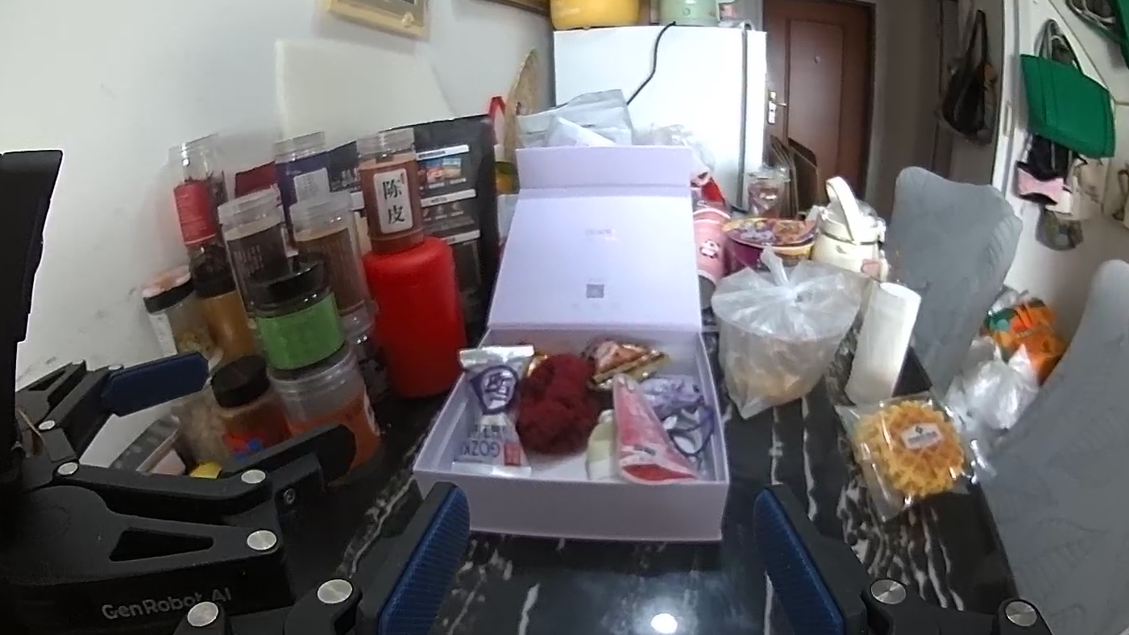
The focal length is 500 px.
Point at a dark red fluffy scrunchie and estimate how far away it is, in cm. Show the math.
Position in the image: (557, 404)
Endpoints: (518, 404), (599, 404)
Span in pixels = 599 - 518 = 81 px
Real span ≈ 7.1 cm
Distance = focal length · real span / span in pixels = 500 · 7.1 / 81 = 43.8 cm
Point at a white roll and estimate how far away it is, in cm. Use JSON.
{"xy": [893, 305], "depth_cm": 41.2}
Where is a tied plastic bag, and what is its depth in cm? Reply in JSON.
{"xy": [785, 320], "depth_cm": 43.8}
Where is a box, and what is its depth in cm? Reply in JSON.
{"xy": [602, 229], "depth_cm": 57.3}
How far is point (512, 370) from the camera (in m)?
0.421
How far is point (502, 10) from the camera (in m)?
0.906
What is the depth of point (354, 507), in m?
0.363
